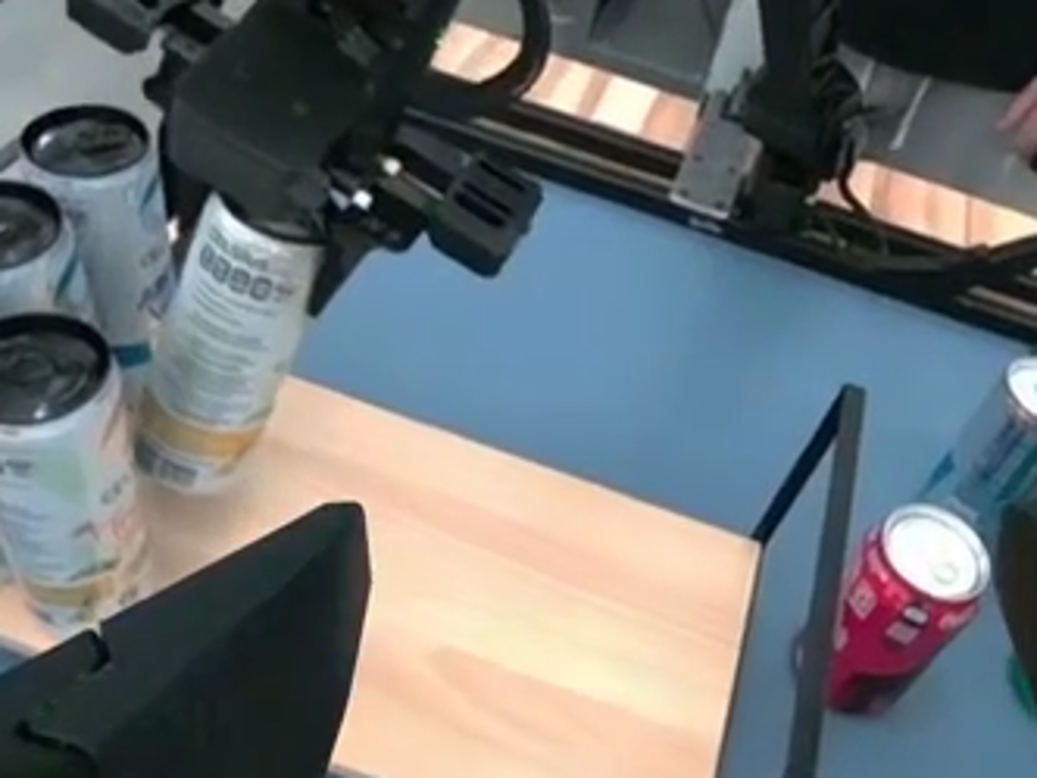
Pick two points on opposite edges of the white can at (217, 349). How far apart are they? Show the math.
True span ≈ 5.5 cm
Edges: (160, 328), (287, 374)
Span in the image = √((287 − 160)² + (374 − 328)²) = 135 px
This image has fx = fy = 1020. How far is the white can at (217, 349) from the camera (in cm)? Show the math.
Distance from the camera = focal length × true span / span in the image = 1020 × 5.5 / 135 = 41.6 cm
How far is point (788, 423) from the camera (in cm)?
72.6
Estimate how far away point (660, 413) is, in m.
0.706
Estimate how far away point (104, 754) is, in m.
0.059
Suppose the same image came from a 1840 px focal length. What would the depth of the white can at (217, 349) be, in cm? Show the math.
Distance from the camera = focal length × true span / span in the image = 1840 × 5.5 / 135 = 75.0 cm
